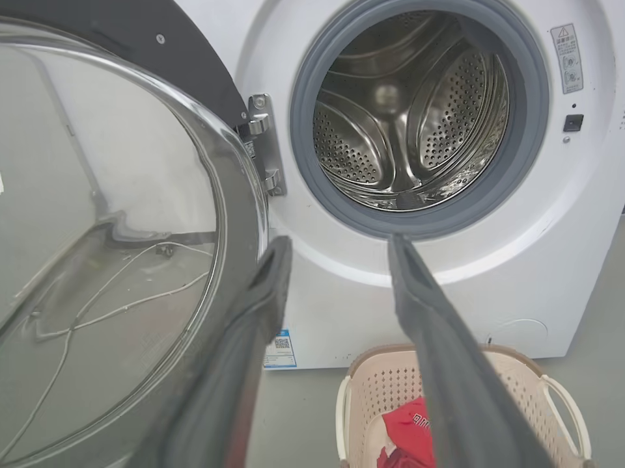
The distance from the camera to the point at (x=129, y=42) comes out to 25.6 centimeters.
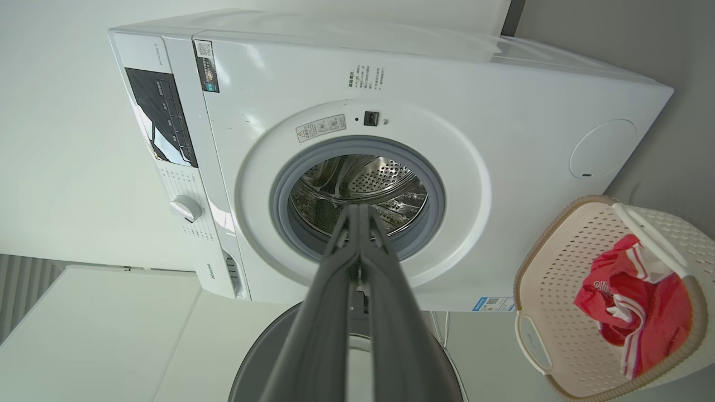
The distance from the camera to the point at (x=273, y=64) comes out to 36.4 centimeters.
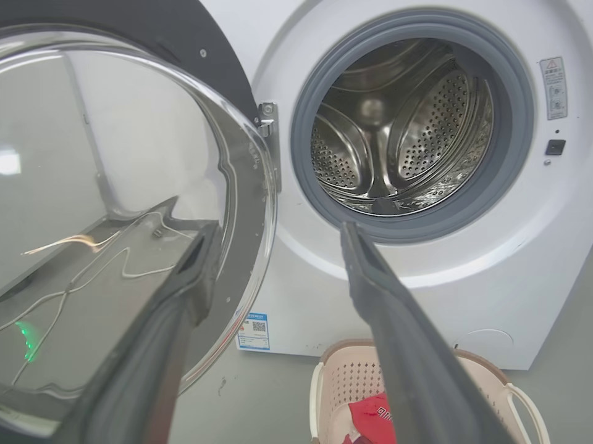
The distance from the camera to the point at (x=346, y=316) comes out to 59.8 centimeters.
